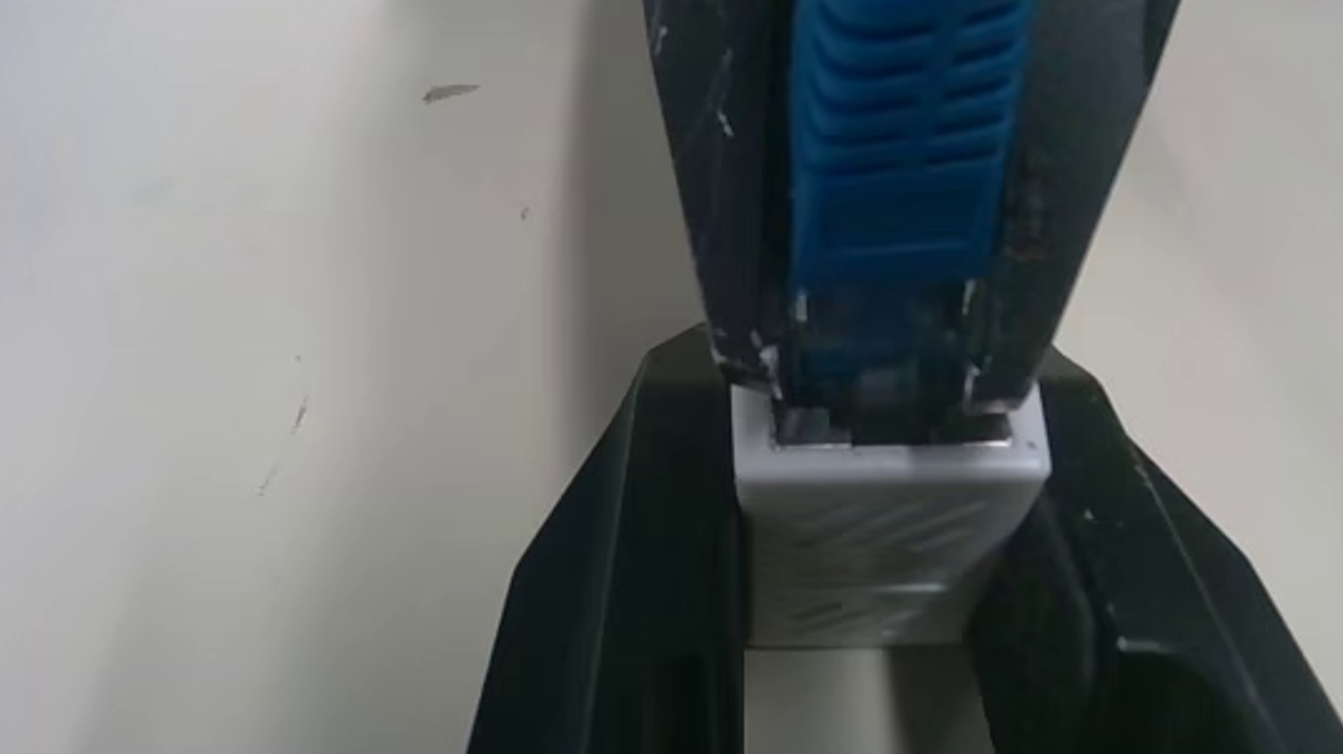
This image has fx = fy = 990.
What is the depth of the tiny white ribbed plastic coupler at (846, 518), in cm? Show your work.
True size ≈ 1.9 cm
Endpoints: (745, 518), (1023, 518)
Apparent size = 1023 − 745 = 278 px
Distance from the camera = focal length × true size / apparent size = 990 × 1.9 / 278 = 6.8 cm
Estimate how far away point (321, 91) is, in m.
0.134
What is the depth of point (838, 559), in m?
0.071
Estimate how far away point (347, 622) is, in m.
0.093
